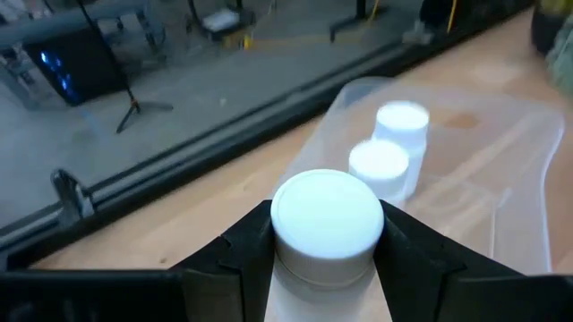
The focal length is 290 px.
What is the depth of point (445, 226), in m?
0.224
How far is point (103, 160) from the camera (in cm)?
173.5
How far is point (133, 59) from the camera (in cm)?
266.0
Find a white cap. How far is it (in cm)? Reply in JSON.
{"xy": [327, 213], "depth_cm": 9.2}
